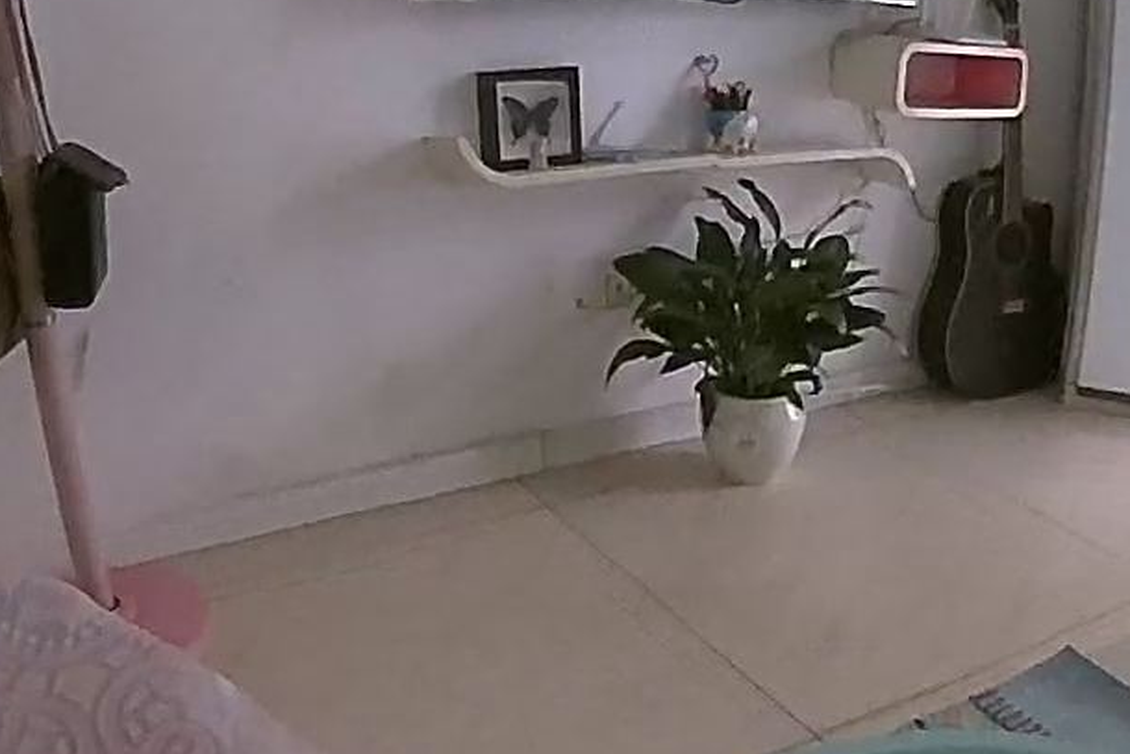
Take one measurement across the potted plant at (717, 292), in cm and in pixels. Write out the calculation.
Real size ≈ 37.3 cm
Edge pixels: (648, 247), (822, 361)
Size in pixels = √((822 − 648)² + (361 − 247)²) = 208 px
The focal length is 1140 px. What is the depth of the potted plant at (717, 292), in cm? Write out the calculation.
Depth = focal length × real size / size in pixels = 1140 × 37.3 / 208 = 204.4 cm
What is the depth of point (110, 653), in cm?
32.4
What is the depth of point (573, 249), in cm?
200.0
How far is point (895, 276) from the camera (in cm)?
236.0
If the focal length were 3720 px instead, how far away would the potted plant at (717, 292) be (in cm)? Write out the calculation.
Depth = focal length × real size / size in pixels = 3720 × 37.3 / 208 = 667.1 cm
